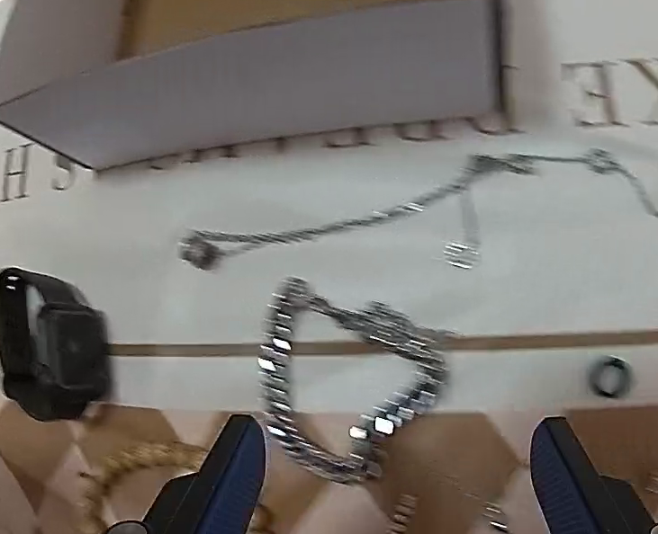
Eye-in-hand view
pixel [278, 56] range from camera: 14.9 centimeters.
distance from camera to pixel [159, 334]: 20.7 centimeters.
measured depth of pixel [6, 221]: 24.6 centimeters.
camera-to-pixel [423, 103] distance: 17.6 centimeters.
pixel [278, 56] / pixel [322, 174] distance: 5.8 centimeters.
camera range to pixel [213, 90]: 16.8 centimeters.
